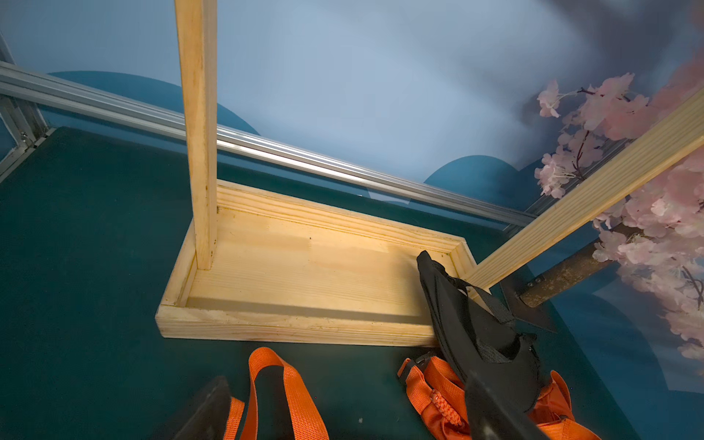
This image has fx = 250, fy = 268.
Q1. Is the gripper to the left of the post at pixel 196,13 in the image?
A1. No

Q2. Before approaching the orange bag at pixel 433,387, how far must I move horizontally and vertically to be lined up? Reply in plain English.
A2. I'd say 12.5 centimetres right and 25.8 centimetres down.

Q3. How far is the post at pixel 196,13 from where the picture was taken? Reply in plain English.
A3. Its depth is about 15.2 centimetres.

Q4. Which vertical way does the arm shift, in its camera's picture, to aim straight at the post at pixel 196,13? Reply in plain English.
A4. Up from the camera's view.

